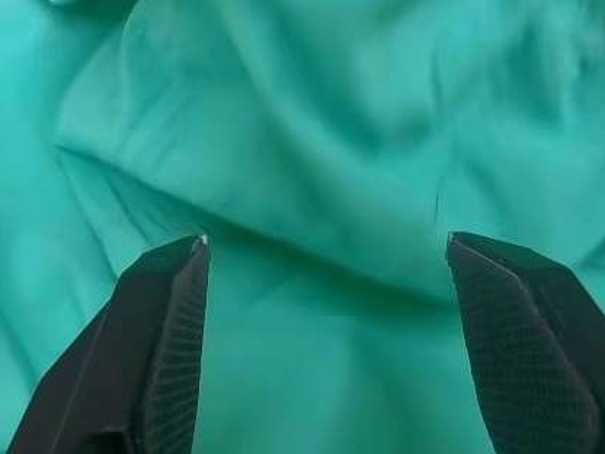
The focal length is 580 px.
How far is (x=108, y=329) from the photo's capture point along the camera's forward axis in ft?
0.23

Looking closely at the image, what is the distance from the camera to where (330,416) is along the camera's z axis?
0.12 metres

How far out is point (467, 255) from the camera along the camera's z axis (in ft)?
0.31

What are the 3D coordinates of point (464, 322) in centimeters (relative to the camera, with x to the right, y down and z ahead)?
(2.8, 1.6, 9.9)

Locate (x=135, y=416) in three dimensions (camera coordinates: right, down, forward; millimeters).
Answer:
(-18, 20, 62)

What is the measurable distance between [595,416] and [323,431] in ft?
0.21

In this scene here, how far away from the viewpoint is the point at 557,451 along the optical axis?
69 millimetres

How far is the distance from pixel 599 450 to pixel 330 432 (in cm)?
6.2

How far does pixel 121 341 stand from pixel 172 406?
0.01m

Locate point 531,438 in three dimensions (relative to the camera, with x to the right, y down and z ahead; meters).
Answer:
(0.029, 0.027, 0.074)

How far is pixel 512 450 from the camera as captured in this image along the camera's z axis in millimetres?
81

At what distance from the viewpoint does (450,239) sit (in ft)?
0.33

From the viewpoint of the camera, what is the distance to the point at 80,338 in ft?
0.23

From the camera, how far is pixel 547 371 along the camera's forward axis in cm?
6.9

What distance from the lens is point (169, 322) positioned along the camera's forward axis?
74mm
